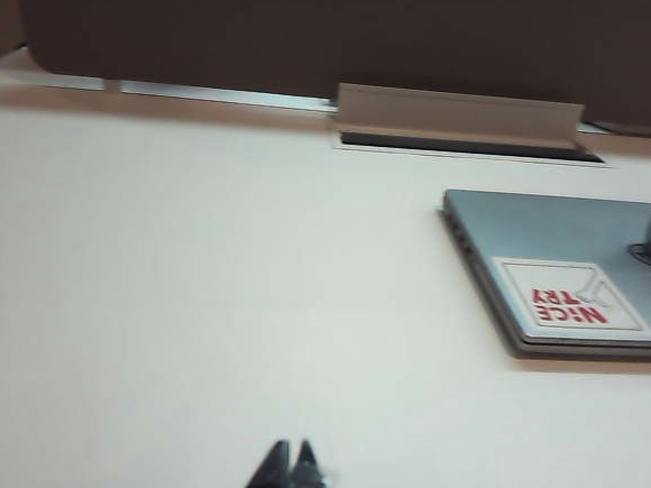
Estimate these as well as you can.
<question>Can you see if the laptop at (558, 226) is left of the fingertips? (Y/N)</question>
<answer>N</answer>
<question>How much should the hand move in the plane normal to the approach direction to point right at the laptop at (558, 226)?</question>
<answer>right: 8.1 inches, then down: 5.0 inches</answer>
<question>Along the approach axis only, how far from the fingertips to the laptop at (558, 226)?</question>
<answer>14.5 inches</answer>
